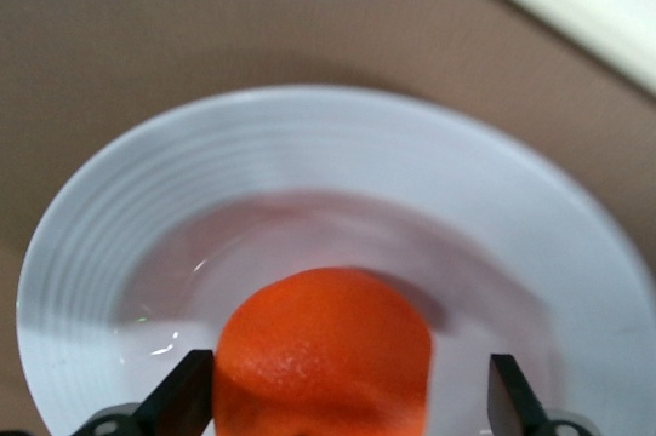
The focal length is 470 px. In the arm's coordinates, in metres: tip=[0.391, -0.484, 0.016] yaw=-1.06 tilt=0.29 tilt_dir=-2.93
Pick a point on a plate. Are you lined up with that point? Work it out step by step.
Plate: pixel (562, 271)
Spot straight below the gripper: (352, 380)
Offset right in the image ~ 0.065 m
Offset up in the image ~ 0.046 m
Image right, in the arm's axes = (cos(yaw), sin(yaw)) = (cos(-1.06), sin(-1.06)) = (0.489, -0.872)
Image up, in the arm's axes = (-sin(yaw), cos(yaw)) = (0.872, 0.489)
Move = offset right * image right + offset up * image up = 0.065 * (0.489, -0.872) + 0.046 * (0.872, 0.489) = (0.072, -0.034) m
Goal = tip + move = (0.391, -0.484) + (0.072, -0.034) = (0.463, -0.518) m
Length of the move = sqrt(0.072**2 + (-0.034)**2) = 0.080 m
Lined up (within 0.02 m)? 0.080 >= 0.02, so no
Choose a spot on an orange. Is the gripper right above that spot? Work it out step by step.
Orange: pixel (319, 374)
Spot straight below the gripper: (352, 380)
Offset right in the image ~ -0.005 m
Offset up in the image ~ 0.026 m
Image right, in the arm's axes = (cos(yaw), sin(yaw)) = (cos(-1.06), sin(-1.06)) = (0.489, -0.872)
Image up, in the arm's axes = (-sin(yaw), cos(yaw)) = (0.872, 0.489)
Move = offset right * image right + offset up * image up = -0.005 * (0.489, -0.872) + 0.026 * (0.872, 0.489) = (0.020, 0.017) m
Goal = tip + move = (0.391, -0.484) + (0.020, 0.017) = (0.411, -0.467) m
Length of the move = sqrt(0.020**2 + 0.017**2) = 0.026 m
Lined up (within 0.02 m)? 0.026 >= 0.02, so no
